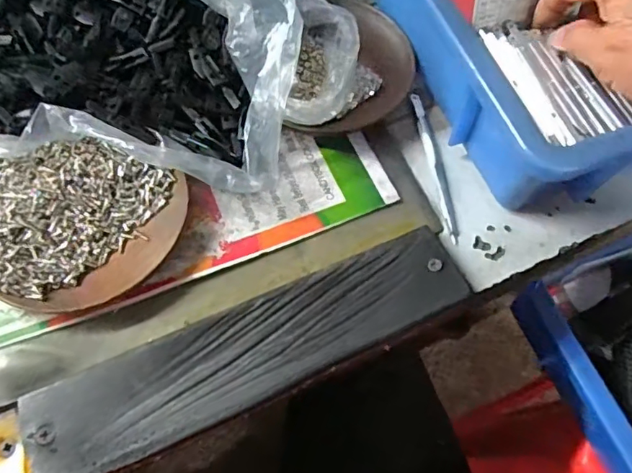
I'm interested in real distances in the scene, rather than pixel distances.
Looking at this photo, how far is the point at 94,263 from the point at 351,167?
0.515 ft

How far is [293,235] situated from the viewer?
30.5cm

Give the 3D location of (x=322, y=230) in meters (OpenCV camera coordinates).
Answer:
(0.004, -0.003, 0.306)

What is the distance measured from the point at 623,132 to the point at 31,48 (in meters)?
0.345

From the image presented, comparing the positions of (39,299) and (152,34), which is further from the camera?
(152,34)

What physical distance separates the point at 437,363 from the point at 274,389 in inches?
27.47

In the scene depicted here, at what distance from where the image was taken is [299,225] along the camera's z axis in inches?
12.12

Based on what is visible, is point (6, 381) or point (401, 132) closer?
point (6, 381)

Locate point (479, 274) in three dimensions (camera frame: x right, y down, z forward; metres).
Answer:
(0.094, 0.022, 0.301)

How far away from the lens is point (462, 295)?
0.926 ft

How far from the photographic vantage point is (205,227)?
0.305 meters

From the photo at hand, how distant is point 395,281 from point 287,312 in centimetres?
6.0

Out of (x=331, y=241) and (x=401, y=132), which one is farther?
(x=401, y=132)

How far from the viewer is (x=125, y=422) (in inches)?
10.01

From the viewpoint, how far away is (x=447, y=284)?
284mm

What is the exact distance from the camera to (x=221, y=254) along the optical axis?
29.8 centimetres

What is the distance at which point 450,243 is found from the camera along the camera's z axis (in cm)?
30.8

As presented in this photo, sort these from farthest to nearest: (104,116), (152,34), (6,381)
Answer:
(152,34) → (104,116) → (6,381)

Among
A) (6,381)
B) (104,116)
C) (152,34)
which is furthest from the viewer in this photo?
(152,34)

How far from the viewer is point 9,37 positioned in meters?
0.330

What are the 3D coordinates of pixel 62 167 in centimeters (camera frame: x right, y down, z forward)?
(-13.7, -3.8, 29.1)

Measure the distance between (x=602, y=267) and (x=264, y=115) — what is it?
0.301 metres
